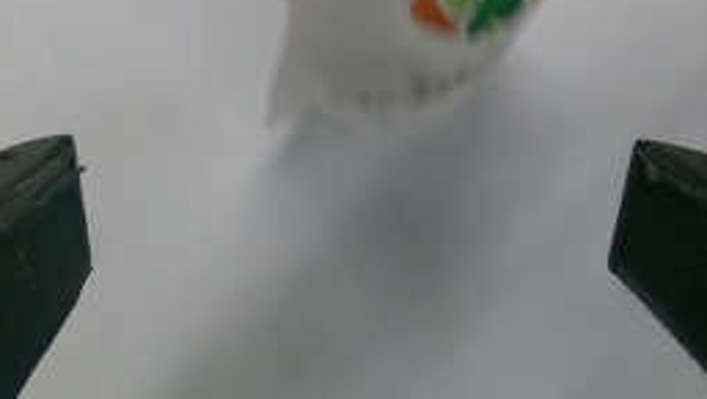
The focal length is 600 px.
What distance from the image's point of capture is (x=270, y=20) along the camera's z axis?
0.204 meters

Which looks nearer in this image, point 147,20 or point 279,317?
point 279,317

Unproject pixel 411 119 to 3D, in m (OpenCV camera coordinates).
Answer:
(0.018, -0.025, 0.191)

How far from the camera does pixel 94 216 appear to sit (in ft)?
0.535

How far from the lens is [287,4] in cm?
20.9

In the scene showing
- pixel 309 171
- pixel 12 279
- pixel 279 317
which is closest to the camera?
pixel 12 279

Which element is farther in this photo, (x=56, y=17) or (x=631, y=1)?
(x=631, y=1)

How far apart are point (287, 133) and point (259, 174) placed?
0.017 meters

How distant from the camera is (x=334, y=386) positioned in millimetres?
150

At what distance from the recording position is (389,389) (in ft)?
0.498

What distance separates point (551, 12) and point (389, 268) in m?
0.121

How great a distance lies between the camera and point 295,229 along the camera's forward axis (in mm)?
169

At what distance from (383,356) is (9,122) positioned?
13.0cm

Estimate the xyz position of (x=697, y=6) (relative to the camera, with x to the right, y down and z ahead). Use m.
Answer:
(0.130, -0.073, 0.232)

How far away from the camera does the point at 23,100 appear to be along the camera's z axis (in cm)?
17.8

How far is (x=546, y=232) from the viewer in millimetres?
178

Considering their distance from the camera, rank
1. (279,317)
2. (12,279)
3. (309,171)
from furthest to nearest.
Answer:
1. (309,171)
2. (279,317)
3. (12,279)

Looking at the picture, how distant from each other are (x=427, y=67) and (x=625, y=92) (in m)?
0.082

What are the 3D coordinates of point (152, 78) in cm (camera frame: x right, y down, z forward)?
(-6.5, -3.9, 18.7)

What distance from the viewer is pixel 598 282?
0.173 meters

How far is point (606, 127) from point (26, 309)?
0.594ft

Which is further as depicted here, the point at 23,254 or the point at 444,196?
the point at 444,196

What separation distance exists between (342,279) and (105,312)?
0.063 m
